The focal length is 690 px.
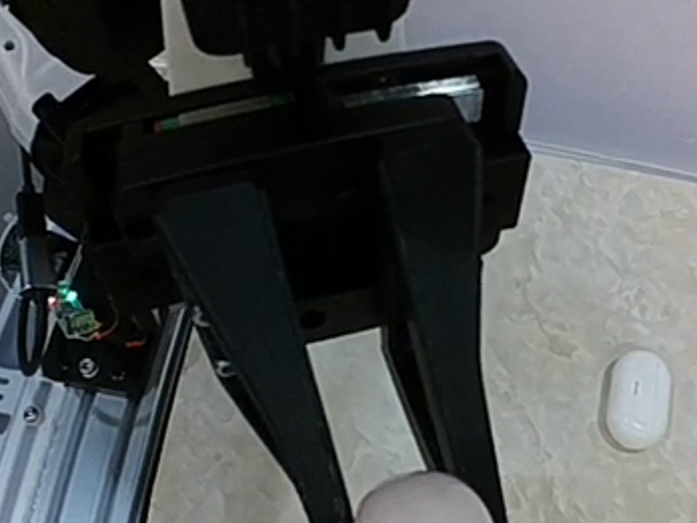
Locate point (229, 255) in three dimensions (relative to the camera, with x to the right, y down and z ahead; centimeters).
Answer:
(-2.1, -0.1, 11.8)

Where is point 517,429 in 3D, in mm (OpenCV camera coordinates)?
(100, 101, 393)

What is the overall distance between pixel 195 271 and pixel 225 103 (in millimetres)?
39

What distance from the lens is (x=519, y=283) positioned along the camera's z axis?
0.456 metres

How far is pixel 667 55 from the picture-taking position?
1.626 feet

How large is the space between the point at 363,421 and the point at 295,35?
1.047 feet

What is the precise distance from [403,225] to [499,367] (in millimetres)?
315

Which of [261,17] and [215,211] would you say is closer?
[261,17]

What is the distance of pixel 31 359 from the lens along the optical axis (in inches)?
15.40

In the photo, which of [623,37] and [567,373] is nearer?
[567,373]

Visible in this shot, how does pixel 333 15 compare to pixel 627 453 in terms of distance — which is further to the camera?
pixel 627 453

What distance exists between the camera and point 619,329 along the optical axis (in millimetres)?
437

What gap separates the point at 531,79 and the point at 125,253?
469 millimetres

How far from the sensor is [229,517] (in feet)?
1.167

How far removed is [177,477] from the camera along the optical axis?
14.45 inches

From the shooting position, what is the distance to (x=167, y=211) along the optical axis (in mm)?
120

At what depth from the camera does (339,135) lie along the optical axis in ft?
0.422

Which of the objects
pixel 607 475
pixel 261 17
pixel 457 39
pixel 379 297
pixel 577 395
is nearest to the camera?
pixel 261 17

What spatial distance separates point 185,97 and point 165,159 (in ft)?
0.063

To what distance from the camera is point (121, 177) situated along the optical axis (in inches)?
4.90

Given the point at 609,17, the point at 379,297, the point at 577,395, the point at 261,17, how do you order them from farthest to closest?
the point at 609,17 → the point at 577,395 → the point at 379,297 → the point at 261,17

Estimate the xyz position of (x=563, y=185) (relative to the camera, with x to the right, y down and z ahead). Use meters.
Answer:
(0.167, -0.060, 0.512)
